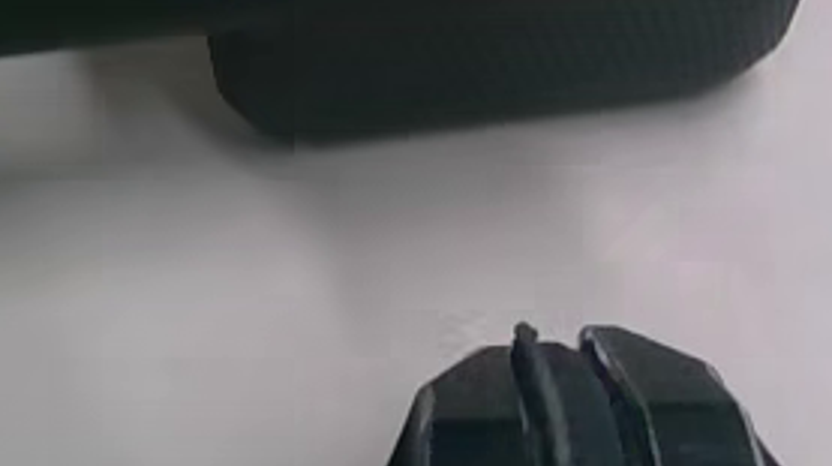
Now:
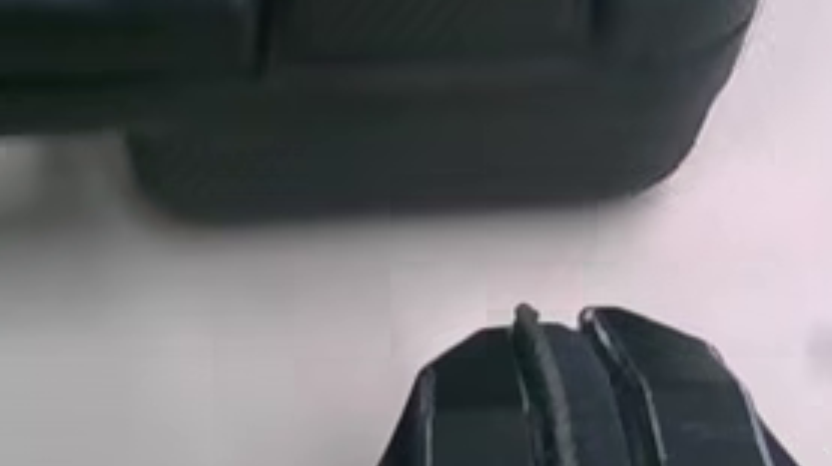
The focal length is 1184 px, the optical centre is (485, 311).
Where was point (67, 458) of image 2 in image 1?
[188, 403]
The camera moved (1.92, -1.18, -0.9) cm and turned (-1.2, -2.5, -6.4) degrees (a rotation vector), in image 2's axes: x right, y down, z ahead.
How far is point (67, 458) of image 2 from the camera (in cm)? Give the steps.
Match in image 1: (188, 403)
Lens distortion: small
Corrected for the turn = (188, 403) rotated by (1.2, 2.5, 6.4) degrees = (236, 347)
Shift in x = 236 - 67 = 169 px
Pixels from centre = 236 - 485 = -249 px
Depth = (focal length * move right - pixels from centre * move ahead) / shift = (1184 * 1.92 - (-249) * (-0.9)) / 169 = (2273.28 - 224.1) / 169 = 2049.18 / 169 = 12.1 cm
